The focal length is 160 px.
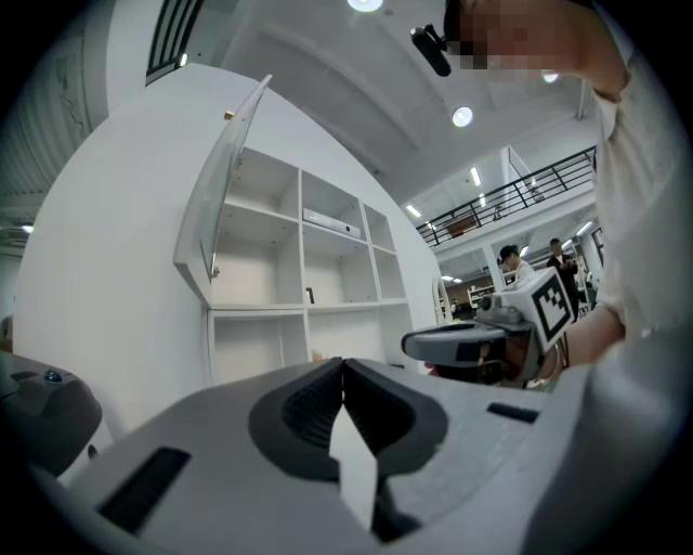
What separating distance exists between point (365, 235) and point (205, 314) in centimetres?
77.7

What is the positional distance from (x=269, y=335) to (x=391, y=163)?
19.292ft

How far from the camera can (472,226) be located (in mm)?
3743

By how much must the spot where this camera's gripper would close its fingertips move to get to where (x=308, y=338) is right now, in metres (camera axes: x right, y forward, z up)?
(-0.121, 0.367, -0.132)

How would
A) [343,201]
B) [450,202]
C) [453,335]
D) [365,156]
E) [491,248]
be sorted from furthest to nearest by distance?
1. [450,202]
2. [365,156]
3. [491,248]
4. [343,201]
5. [453,335]

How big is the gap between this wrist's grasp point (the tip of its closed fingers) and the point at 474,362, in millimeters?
129

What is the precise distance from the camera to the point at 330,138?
1.54 metres

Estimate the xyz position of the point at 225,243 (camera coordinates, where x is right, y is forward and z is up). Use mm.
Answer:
(-488, 577, 144)

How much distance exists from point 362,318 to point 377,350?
244mm

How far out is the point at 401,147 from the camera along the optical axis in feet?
13.15

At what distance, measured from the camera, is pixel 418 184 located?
4703 millimetres

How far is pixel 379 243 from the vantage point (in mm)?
1130

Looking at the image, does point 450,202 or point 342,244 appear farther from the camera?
point 450,202

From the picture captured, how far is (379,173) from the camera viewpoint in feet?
16.27

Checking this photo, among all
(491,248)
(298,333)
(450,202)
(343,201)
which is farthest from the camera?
(450,202)

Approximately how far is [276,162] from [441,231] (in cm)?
507.4

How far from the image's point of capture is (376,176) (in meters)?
5.02

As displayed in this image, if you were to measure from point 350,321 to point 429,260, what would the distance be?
200.7 cm

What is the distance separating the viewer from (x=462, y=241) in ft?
11.93

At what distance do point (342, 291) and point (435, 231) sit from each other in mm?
4694

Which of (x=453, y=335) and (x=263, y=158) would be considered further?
(x=263, y=158)

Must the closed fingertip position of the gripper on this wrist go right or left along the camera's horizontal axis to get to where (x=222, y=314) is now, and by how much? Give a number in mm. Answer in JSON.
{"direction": "left", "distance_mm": 311}

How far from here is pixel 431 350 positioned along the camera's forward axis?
0.15 m

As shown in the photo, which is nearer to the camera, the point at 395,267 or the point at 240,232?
the point at 240,232

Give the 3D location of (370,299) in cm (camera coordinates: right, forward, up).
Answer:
(13.0, 80.8, -10.8)

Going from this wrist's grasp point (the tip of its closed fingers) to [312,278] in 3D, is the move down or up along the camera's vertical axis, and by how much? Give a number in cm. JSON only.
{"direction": "up", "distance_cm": 5.5}

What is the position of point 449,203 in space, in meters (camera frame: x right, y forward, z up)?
(3.897, 5.151, 2.791)
